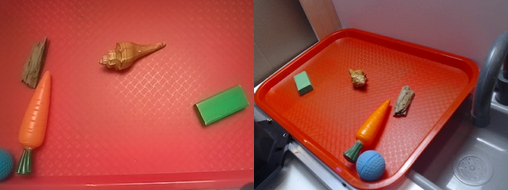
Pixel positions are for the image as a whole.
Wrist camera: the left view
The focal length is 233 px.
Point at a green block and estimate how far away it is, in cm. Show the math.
Position in the image: (222, 105)
Opposite edges: (198, 116), (245, 94)
Span in the image = √((245 − 198)² + (116 − 94)²) = 52 px
True span ≈ 7.1 cm
Distance = focal length × true span ÷ span in the image = 233 × 7.1 ÷ 52 = 31.8 cm
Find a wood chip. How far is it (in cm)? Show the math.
Position in the image: (35, 62)
Opposite edges: (27, 84), (39, 42)
Span in the image = √((39 − 27)² + (84 − 42)²) = 44 px
True span ≈ 6.3 cm
Distance = focal length × true span ÷ span in the image = 233 × 6.3 ÷ 44 = 33.4 cm
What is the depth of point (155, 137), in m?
0.314
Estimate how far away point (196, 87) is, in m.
0.321
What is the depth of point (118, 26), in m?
0.329
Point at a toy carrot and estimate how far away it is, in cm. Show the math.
Position in the image: (35, 117)
Opposite edges: (20, 174), (49, 72)
Span in the image = √((49 − 20)² + (174 − 72)²) = 106 px
True span ≈ 14.1 cm
Distance = focal length × true span ÷ span in the image = 233 × 14.1 ÷ 106 = 31.0 cm
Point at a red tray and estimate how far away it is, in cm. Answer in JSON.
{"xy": [137, 179], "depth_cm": 29.7}
